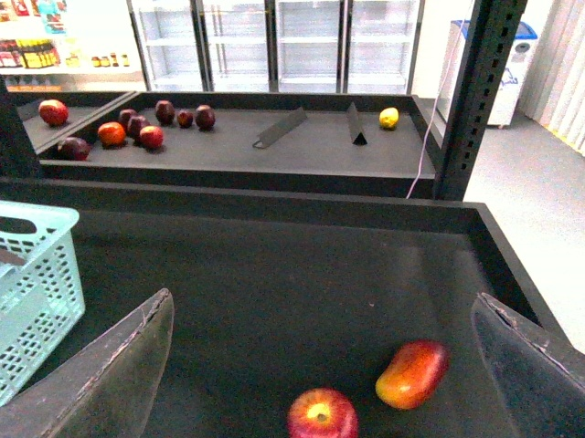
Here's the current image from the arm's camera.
Is the apple at <321, 415> positioned less than 20 centimeters from the arm's fingertips?
(A) No
(B) Yes
Answer:
A
